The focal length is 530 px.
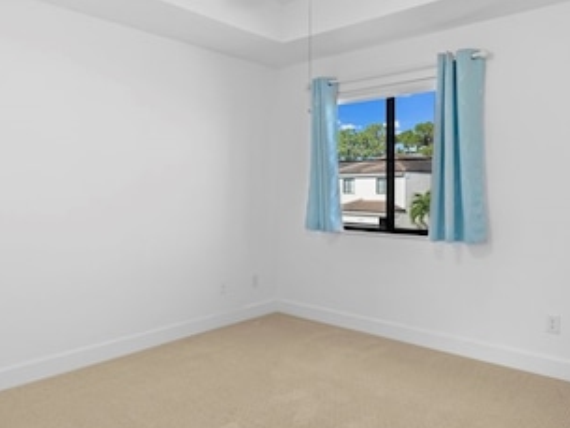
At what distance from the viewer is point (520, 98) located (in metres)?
3.40

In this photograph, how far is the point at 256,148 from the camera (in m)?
4.70

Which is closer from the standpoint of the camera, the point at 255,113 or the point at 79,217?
the point at 79,217

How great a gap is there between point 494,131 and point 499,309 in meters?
1.18

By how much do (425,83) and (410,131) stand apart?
431 millimetres

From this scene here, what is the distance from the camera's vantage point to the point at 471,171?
352 cm

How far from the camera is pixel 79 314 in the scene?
137 inches

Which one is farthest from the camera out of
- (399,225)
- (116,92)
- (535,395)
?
(399,225)

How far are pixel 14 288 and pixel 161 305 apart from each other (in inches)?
43.1

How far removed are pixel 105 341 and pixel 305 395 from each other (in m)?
1.46

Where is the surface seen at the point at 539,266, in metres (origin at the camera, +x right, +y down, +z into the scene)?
(1.60, 0.32, 3.37)

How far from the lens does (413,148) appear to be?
163 inches

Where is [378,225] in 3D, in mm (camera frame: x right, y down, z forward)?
(768, 83, 4380)

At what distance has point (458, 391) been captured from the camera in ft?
10.1

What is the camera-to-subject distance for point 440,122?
3.64 m

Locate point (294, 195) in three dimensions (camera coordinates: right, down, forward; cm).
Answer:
(8, -18, 472)

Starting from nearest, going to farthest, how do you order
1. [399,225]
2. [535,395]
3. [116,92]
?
1. [535,395]
2. [116,92]
3. [399,225]

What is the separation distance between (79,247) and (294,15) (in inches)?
90.1

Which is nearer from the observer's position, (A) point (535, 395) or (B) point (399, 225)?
(A) point (535, 395)

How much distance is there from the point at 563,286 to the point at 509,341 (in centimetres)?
51

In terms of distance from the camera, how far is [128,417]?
2.74 metres

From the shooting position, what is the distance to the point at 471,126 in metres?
3.52
